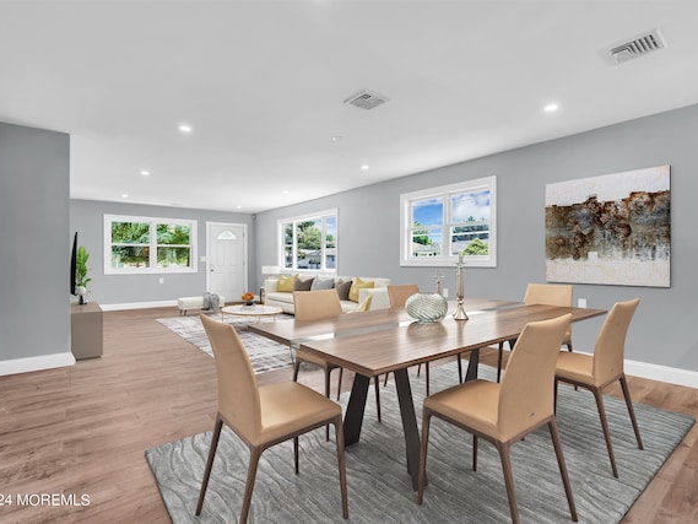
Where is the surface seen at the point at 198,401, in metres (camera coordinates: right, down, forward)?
(-1.17, 1.08, 2.89)

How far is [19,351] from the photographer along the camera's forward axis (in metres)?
3.71

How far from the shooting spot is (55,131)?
388cm

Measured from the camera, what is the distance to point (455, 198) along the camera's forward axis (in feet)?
16.5

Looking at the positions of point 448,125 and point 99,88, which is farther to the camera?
point 448,125

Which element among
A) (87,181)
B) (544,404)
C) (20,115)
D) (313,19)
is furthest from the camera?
(87,181)

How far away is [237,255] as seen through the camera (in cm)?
1002

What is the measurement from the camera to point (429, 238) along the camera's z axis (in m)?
5.39

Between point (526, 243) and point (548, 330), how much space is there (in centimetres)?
310

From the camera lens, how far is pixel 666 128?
3192 millimetres

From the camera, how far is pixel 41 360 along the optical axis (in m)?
3.79

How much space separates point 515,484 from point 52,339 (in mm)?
4407

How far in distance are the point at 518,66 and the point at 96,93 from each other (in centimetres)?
320

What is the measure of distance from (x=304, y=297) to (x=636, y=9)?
253 cm

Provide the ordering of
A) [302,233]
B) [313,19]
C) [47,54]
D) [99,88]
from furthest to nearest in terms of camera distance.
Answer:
[302,233]
[99,88]
[47,54]
[313,19]

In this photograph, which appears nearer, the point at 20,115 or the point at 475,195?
the point at 20,115

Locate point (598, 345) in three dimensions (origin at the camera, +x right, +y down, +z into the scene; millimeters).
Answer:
(1314, 439, 1895)

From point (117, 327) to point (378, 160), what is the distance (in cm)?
508

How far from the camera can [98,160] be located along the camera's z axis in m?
4.96

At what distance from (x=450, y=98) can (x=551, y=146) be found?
169 cm

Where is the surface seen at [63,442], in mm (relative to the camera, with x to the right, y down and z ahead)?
(-1733, 1095, 2283)

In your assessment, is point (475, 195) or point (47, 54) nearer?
point (47, 54)

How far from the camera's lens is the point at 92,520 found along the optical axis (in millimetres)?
1585
